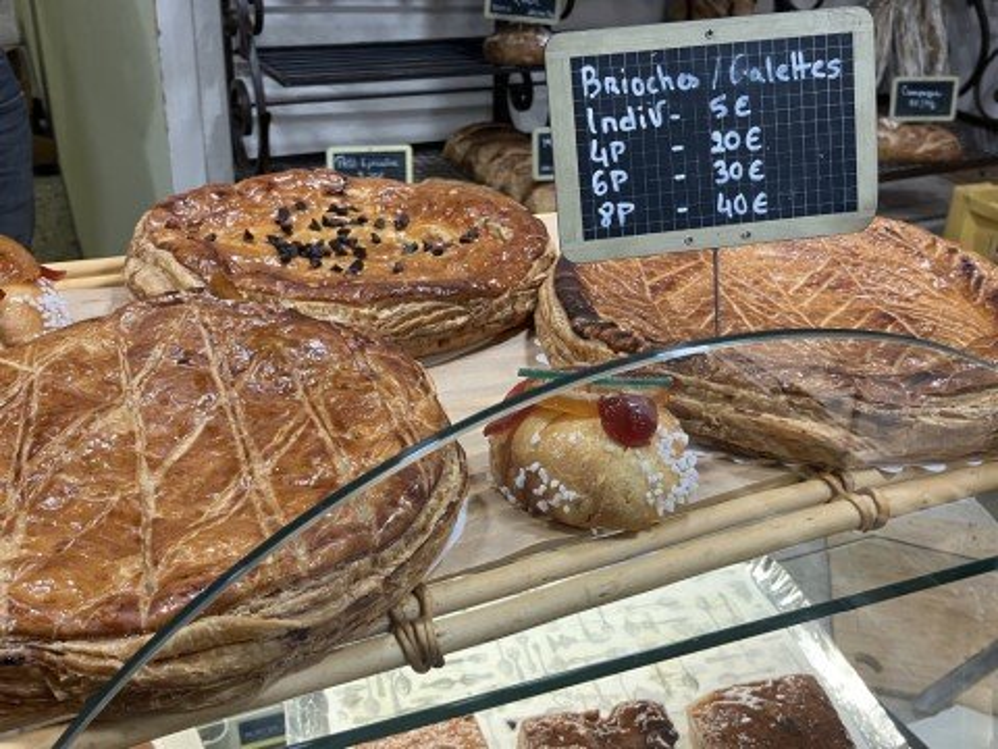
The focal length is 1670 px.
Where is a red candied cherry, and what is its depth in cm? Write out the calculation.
Location: (628, 419)
Opposite edges: (599, 404), (653, 431)
Size in the image = sqrt((653 - 599)**2 + (431 - 404)**2) = 60 px
True size ~ 2.8 cm
Distance = focal length * true size / size in the image = 1670 * 2.8 / 60 = 77.9 cm
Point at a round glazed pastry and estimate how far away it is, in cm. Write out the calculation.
Location: (354, 252)
Opposite edges: (138, 236), (545, 269)
Size in the image = sqrt((545 - 138)**2 + (269 - 236)**2) = 408 px
True size ~ 24.5 cm
Distance = focal length * true size / size in the image = 1670 * 24.5 / 408 = 100.3 cm
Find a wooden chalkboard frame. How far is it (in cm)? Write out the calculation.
Location: (707, 38)
Opposite edges: (558, 155), (874, 96)
Size in the image = sqrt((874 - 558)**2 + (155 - 96)**2) = 321 px
True size ~ 14.8 cm
Distance = focal length * true size / size in the image = 1670 * 14.8 / 321 = 77.0 cm
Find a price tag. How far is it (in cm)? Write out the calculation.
Location: (714, 134)
Opposite edges: (556, 155), (872, 109)
Size in the image = sqrt((872 - 556)**2 + (155 - 109)**2) = 319 px
True size ~ 14.8 cm
Distance = focal length * true size / size in the image = 1670 * 14.8 / 319 = 77.5 cm
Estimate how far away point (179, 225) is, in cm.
102.1
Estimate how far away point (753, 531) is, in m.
0.762
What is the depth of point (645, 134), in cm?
76.8
